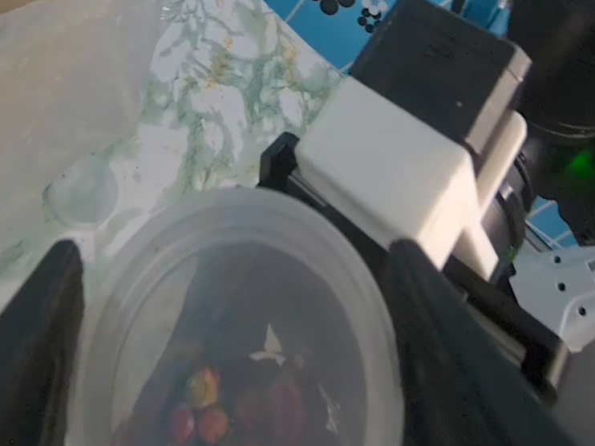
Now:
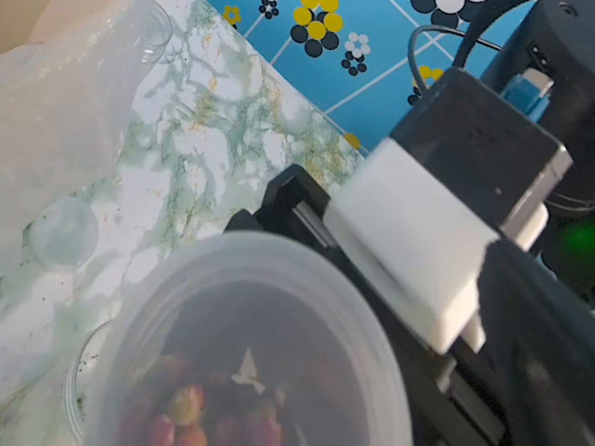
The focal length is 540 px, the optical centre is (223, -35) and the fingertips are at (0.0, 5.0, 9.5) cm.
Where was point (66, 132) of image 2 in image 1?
[85, 90]
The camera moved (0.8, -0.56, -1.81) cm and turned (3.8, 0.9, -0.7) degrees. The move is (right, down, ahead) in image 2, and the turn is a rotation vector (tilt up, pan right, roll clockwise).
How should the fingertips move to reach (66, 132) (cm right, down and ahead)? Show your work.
In image 1: (85, 90)
Lens distortion: small
Without the rotation = (85, 90) rotated by (-3.8, -0.9, 0.7) degrees = (72, 127)
Disparity in x = 72 - 66 = 6 px, too small to triangulate
Estimated depth ~ 24.8 cm
Right of the camera ~ -7.3 cm
Down from the camera ~ 7.2 cm
From the fingertips = (right, down, depth) - fingertips = (-7.3, 7.2, 24.8) - (0.0, 5.0, 9.5) = (-7.3, 2.2, 15.3) cm
Between the fingers? no
